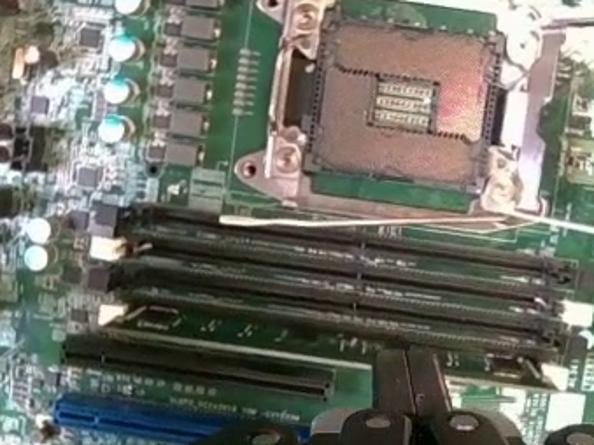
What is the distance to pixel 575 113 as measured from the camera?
8.51 inches

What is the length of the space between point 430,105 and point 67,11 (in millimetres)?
124

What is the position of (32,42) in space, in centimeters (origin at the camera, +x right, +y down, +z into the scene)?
(-8.8, -6.0, 23.3)

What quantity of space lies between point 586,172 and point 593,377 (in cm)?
6.9

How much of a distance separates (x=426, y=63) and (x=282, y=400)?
122 millimetres

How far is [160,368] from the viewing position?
9.15 inches

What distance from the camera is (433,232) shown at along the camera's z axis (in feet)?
0.738

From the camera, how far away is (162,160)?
23.3 cm

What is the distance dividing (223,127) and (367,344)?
86mm

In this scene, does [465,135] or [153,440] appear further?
[153,440]

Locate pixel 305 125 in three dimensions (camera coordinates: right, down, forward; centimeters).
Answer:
(0.3, -3.2, 22.4)

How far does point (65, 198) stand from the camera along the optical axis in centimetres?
23.8

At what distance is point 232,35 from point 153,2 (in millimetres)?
29

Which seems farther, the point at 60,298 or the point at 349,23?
the point at 60,298

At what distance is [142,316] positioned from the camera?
0.221 metres

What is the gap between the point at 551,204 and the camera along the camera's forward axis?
8.68 inches

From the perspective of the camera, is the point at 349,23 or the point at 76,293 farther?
the point at 76,293

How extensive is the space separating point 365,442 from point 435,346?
0.126m

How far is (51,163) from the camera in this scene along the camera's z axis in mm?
238

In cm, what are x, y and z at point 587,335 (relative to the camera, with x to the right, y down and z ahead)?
(9.4, 3.7, 21.8)

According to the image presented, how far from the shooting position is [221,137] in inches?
9.05
